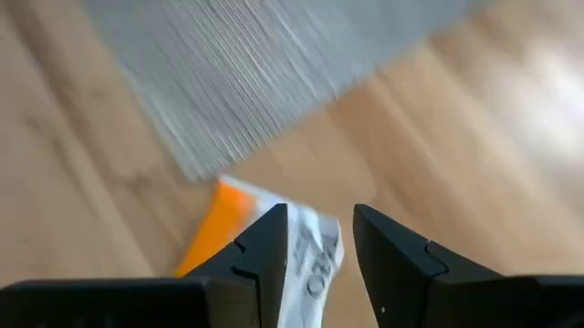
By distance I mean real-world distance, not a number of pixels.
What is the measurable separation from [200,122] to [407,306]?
6.00 inches

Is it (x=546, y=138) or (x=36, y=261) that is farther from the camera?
(x=546, y=138)

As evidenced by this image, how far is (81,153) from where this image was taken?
0.17 m

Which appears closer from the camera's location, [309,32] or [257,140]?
[257,140]

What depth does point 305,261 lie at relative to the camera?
0.17 m

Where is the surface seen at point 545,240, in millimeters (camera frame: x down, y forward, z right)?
(48, 186, 156)

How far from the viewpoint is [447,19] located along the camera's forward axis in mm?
222

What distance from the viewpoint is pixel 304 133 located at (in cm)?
18.6

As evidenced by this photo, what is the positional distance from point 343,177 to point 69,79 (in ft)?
0.58

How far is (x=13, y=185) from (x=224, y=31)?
15.1cm

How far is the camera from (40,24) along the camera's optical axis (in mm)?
185

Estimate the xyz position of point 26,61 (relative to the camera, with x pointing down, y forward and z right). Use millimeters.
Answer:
(-63, 178, -164)

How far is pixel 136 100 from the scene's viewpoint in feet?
0.59

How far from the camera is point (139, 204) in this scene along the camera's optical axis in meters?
0.17

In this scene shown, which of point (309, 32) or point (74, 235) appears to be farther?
point (309, 32)

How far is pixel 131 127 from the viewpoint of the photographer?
0.576 ft

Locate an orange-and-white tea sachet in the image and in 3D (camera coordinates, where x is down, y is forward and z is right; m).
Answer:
[306,257], at (0.051, 0.166, 0.005)

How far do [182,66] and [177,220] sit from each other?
0.315 feet
